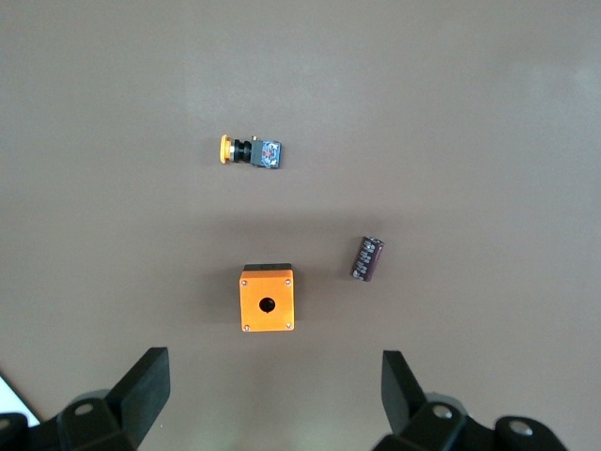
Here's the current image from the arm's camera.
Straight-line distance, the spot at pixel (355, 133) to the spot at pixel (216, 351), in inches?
15.5
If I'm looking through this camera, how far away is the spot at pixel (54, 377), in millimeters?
568
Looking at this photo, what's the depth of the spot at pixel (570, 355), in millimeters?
607
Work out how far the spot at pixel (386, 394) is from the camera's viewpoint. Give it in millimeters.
136
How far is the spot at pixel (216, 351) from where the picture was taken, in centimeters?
57.2
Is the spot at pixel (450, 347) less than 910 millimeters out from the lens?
yes
